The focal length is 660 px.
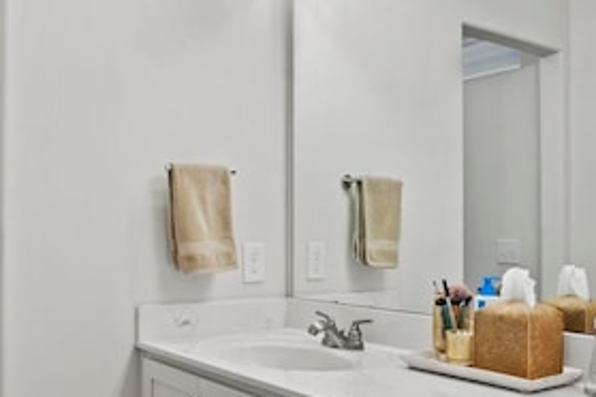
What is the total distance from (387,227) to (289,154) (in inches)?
17.1

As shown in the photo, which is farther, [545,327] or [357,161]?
[357,161]

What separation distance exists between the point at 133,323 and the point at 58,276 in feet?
0.87

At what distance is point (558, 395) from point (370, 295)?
29.3 inches

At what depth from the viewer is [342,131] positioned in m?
2.11

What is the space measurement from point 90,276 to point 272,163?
71 cm

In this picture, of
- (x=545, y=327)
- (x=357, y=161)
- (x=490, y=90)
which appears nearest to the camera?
(x=545, y=327)

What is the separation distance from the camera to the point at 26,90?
1.66 metres

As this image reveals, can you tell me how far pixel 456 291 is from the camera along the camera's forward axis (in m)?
1.59

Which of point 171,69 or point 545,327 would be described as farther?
point 171,69

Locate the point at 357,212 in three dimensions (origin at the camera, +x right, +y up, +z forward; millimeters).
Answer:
(175, -47, 2054)

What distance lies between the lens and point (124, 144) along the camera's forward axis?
184cm

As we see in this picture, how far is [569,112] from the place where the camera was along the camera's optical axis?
5.09ft

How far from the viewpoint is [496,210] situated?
5.60 feet

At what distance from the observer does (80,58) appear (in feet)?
5.79

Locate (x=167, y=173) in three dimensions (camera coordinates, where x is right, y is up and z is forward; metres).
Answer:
(-0.38, 0.07, 1.89)

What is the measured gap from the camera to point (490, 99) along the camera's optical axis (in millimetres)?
1739

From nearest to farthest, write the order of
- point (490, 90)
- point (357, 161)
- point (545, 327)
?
1. point (545, 327)
2. point (490, 90)
3. point (357, 161)

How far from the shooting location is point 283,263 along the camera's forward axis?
218 centimetres

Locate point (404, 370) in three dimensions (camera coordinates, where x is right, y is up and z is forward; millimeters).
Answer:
(247, -411, 1580)

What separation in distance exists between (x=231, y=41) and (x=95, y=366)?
107 centimetres

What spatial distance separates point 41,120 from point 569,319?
1359 mm

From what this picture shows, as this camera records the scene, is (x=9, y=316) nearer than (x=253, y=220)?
Yes
